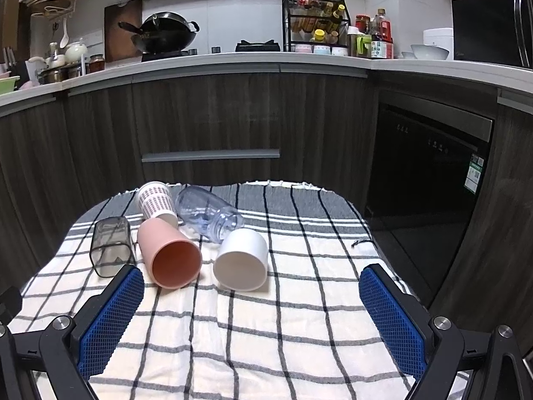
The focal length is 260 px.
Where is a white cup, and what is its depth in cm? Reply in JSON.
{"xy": [241, 265], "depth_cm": 31.4}
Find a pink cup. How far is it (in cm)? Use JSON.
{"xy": [172, 259], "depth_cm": 36.1}
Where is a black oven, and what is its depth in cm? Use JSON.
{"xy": [431, 151], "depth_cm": 62.7}
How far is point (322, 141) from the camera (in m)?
1.05
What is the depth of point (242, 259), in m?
0.31
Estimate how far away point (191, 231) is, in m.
0.47
